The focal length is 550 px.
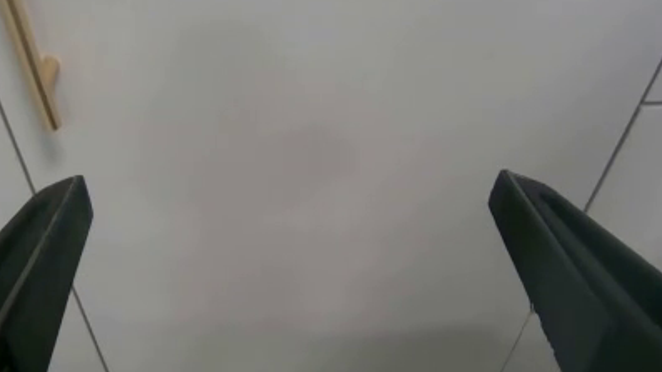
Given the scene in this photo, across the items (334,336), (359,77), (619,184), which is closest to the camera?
(359,77)

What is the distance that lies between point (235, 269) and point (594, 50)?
0.940 ft

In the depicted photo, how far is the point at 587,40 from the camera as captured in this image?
0.321 m

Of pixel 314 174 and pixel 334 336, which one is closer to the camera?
pixel 314 174

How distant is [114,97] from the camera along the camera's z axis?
11.99 inches

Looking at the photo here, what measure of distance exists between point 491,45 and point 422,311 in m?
0.268

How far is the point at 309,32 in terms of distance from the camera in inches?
11.52

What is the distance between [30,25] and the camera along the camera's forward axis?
26.4 centimetres

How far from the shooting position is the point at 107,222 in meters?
0.383

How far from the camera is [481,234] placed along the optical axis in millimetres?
433

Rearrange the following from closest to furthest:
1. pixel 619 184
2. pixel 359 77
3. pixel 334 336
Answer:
pixel 359 77 → pixel 619 184 → pixel 334 336

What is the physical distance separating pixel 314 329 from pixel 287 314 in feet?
0.124

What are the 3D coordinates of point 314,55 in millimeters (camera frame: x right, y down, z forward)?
(-11, -71, 303)

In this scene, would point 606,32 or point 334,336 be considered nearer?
point 606,32

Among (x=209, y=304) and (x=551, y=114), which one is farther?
(x=209, y=304)

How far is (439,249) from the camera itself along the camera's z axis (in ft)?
1.448

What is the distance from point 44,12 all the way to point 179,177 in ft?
0.439

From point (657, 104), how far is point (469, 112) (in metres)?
0.116

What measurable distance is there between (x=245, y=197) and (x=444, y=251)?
0.550 ft

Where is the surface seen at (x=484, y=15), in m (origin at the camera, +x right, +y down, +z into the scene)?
(0.078, -0.088, 0.300)

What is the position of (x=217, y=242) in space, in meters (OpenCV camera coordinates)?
(-0.089, 0.043, 0.410)

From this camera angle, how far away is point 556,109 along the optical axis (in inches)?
13.93

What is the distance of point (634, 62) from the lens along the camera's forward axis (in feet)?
1.105
